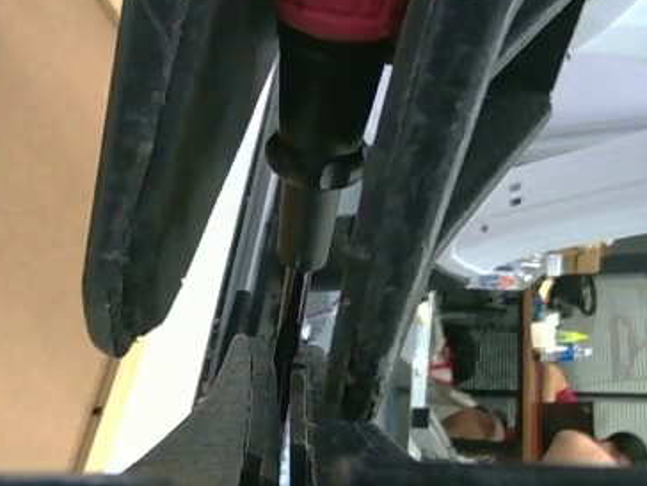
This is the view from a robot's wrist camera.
Is point x=89, y=25 nearer than 17 centimeters to the camera or not? Return a boolean.
Answer:
false
How far back from the lens is point x=525, y=394? Tell me briefly.
Answer:
Estimated at 281.4 centimeters.
Of point x=299, y=378 and point x=103, y=47, which lies nearer to the camera? Tell me briefly.
Answer:
Point x=299, y=378, it seems.
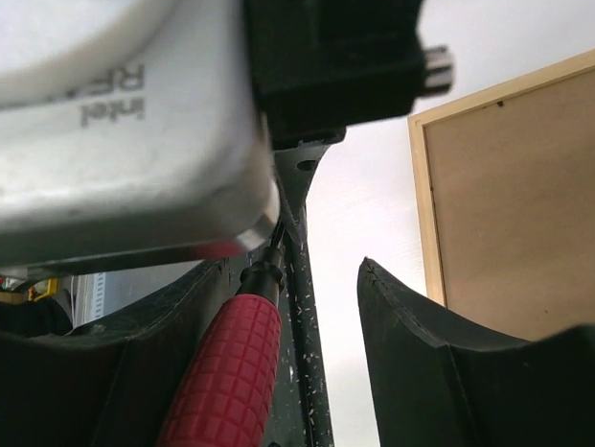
Is point x=408, y=365 nearer than 3 centimeters to the camera or not? Return a boolean.
Answer:
false
How far back from the lens is point x=179, y=305? Tell me briefly.
Answer:
Estimated at 9.4 centimeters.
Of point x=476, y=86 and point x=369, y=139, which lies nearer to the camera? Tell me briefly.
Answer:
Point x=476, y=86, it seems.
